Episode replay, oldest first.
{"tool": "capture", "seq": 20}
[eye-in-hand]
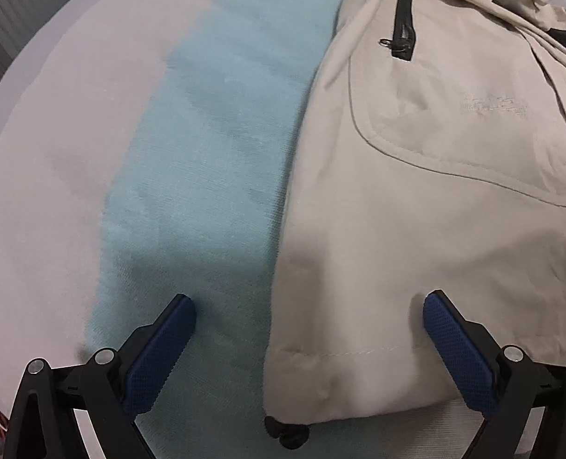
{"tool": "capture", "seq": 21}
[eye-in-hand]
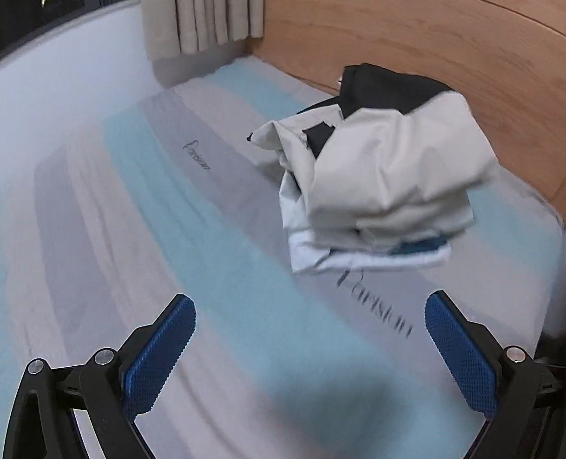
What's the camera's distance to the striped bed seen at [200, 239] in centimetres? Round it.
Maybe 51 cm.
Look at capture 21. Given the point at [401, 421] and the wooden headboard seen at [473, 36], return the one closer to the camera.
Closer: the point at [401, 421]
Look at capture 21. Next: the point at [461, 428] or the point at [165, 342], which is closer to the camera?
Should be the point at [165, 342].
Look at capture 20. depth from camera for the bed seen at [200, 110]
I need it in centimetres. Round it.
The camera is 15 cm from the bed seen at [200, 110].
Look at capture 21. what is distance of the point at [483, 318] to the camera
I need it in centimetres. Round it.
The depth is 35 cm.
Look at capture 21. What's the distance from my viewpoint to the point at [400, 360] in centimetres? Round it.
Around 34 cm.
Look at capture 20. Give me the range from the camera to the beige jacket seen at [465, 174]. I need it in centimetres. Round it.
It's roughly 13 cm from the lens.
